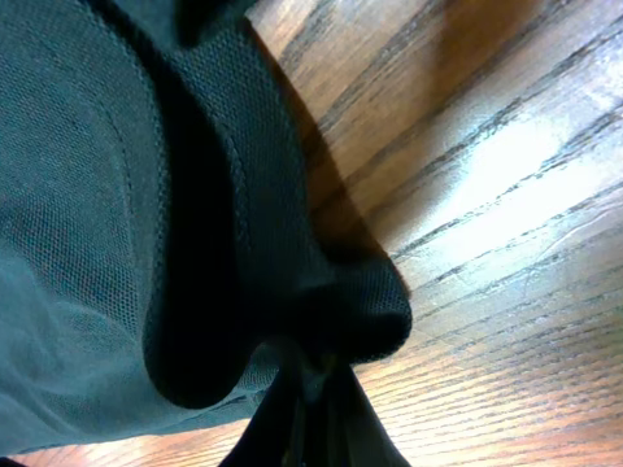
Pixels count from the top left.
Query: Which sits closer to the camera, the spot at pixel 451,352 or the spot at pixel 417,188, in this frame?
Result: spot at pixel 417,188
Query: Which would the camera see as farther away: the spot at pixel 321,88 or the spot at pixel 390,258?
Result: spot at pixel 390,258
Query: The cloth at 97,195 is how far from the camera? Use inches. Digits only.
Result: 3.6
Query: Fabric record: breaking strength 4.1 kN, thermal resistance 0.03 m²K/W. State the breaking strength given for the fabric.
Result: The fabric's breaking strength is given as 4.1 kN.
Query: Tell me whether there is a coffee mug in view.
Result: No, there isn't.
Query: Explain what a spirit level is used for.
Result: A spirit level is used to check whether a surface is perfectly horizontal or vertical.
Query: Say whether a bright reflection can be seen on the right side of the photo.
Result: Yes, it can.
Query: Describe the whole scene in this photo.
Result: A dark, bluish-green piece of fabric lies in folds across the left side of a brown wood-grain surface. Light reflects brightly off the surface on the right, and the dark tips of a gripper reach in from the bottom edge.
